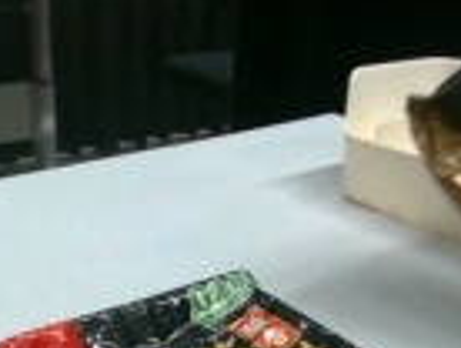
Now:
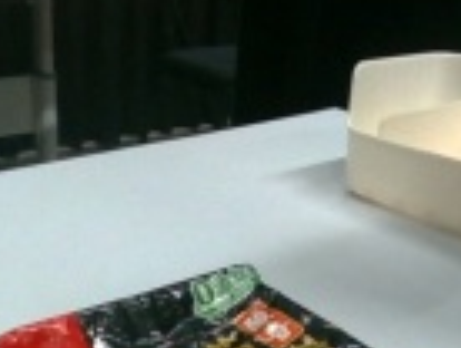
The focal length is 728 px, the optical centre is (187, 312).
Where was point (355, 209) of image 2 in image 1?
[353, 214]
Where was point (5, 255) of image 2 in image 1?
[3, 263]
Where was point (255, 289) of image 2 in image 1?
[252, 295]
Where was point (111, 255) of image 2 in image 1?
[110, 262]
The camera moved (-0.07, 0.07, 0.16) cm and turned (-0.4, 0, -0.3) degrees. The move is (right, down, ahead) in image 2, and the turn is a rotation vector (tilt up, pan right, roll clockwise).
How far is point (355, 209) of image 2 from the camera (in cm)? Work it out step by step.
In image 1: (353, 214)
Lens distortion: small
With the camera's turn undone = (353, 214) rotated by (0.4, 0, 0.3) degrees = (354, 210)
Shift in x = 354 − 355 = -1 px, too small to triangulate
Depth by eye ≈ 52.4 cm
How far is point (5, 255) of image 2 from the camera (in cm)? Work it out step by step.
In image 1: (3, 263)
Lens distortion: small
With the camera's turn undone = (3, 263) rotated by (0.4, 0, 0.3) degrees = (3, 257)
Shift in x = 3 − 5 = -2 px, too small to triangulate
Depth by eye ≈ 42.6 cm
